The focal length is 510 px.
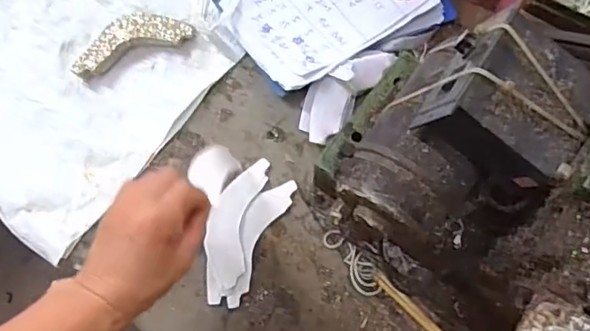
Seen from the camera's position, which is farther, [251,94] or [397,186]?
[251,94]

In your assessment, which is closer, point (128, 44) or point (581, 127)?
point (581, 127)

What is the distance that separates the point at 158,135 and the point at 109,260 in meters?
0.199

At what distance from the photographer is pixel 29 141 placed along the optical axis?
54.9 centimetres

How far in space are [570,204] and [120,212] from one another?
1.008 feet

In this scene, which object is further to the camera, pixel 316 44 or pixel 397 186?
pixel 316 44

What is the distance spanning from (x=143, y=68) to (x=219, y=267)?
0.780 feet

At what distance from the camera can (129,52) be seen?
0.570 meters

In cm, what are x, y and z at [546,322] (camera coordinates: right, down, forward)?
(14.3, 9.0, 29.2)

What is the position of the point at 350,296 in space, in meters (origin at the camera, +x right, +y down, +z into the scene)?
(0.054, 0.129, 0.502)

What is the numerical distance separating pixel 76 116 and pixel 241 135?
0.601 ft

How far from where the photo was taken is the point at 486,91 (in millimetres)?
323

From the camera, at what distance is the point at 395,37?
555 millimetres

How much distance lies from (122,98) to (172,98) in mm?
58

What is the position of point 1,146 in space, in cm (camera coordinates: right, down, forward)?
(-31.3, -2.0, 54.7)

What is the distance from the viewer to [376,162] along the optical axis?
37.7 cm

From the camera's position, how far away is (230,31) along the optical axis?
0.565m

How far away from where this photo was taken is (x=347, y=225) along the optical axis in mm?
509

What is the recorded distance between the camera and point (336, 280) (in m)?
0.505

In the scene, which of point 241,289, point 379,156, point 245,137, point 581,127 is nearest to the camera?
point 581,127

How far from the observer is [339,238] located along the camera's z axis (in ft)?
1.676

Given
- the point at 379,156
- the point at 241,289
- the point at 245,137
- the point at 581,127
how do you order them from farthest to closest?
the point at 245,137 > the point at 241,289 > the point at 379,156 > the point at 581,127

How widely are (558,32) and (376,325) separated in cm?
31.2
